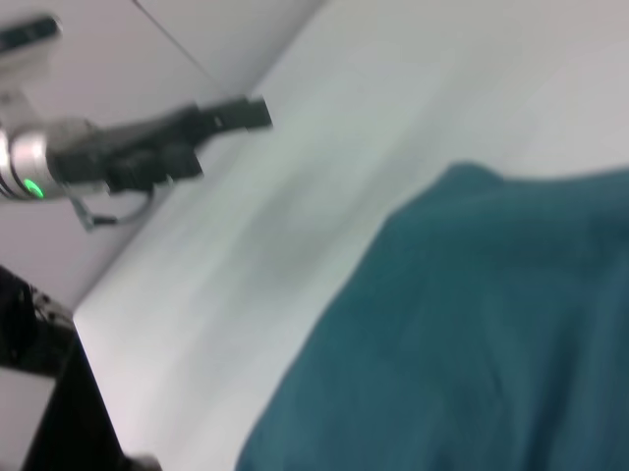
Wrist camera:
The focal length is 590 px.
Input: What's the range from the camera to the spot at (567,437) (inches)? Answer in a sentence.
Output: From the lens, the spot at (567,437) is about 9.2in away.
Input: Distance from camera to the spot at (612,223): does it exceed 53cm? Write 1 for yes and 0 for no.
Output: 0
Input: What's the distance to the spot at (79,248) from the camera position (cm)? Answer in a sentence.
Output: The spot at (79,248) sits 84.1cm from the camera.
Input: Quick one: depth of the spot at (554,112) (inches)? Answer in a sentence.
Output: From the lens, the spot at (554,112) is about 14.8in away.
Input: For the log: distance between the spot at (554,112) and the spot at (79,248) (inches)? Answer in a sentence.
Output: The spot at (79,248) lies at a distance from the spot at (554,112) of about 26.7in.
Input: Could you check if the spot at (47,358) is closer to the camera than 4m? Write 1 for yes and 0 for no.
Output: 1
